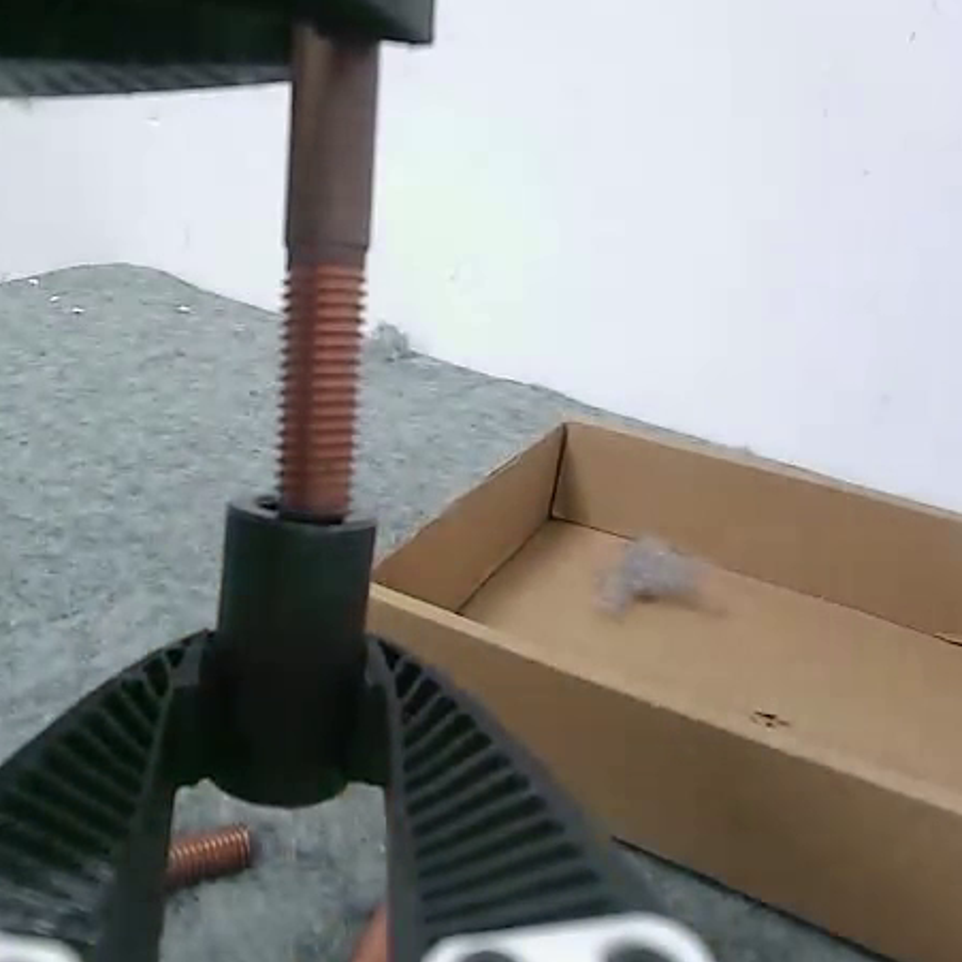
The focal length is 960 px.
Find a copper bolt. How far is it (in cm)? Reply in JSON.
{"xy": [333, 97], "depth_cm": 9.8}
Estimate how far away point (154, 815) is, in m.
0.10
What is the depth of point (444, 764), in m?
0.10
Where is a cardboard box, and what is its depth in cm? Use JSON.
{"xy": [681, 741], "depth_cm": 19.4}
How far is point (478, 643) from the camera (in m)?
0.21
